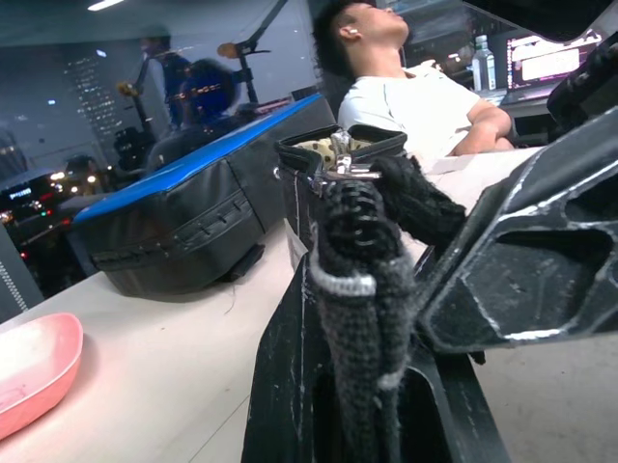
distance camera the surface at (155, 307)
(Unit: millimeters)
432 millimeters
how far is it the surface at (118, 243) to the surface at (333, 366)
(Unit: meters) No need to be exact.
0.42 meters
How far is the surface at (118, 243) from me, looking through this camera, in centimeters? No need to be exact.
42 centimeters
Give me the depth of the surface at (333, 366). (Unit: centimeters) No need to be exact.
6 centimeters
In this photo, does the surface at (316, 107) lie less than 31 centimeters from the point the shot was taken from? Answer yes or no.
no
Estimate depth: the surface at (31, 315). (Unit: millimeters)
494 millimeters
